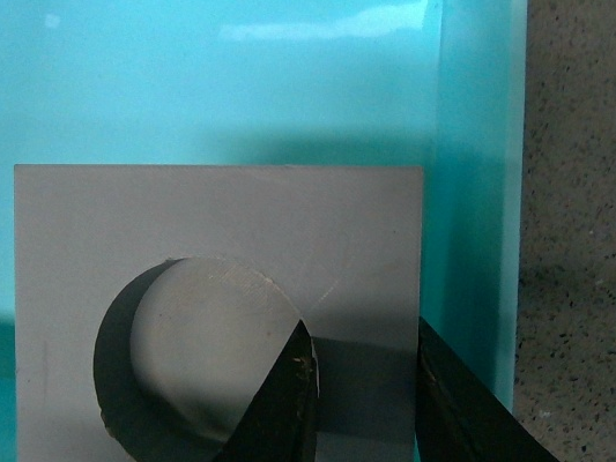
> how far away is the point at (589, 363) from the point at (557, 328)
Give it in centimeters.
Around 2 centimeters, point to point.
> Of the point at (140, 218) and the point at (216, 146), which lies nearer to the camera?
The nearer one is the point at (140, 218).
> Identify whichever of the point at (496, 252) and the point at (350, 215) lies farther from the camera.
My answer is the point at (496, 252).
> From where this photo was taken, how far away is the point at (557, 328) in centimeters?
About 20 centimeters.
> the depth at the point at (589, 363) in centimeters?
The camera is 19 centimeters from the point at (589, 363).
> I want to know how far the point at (350, 215) is from the point at (140, 218). Give it in centimeters.
My estimate is 4 centimeters.
> What is the depth value of the point at (554, 128) in centimeters?
About 21 centimeters from the camera.
> The point at (496, 252) is how far from the point at (554, 128) in centimeters?
About 13 centimeters.
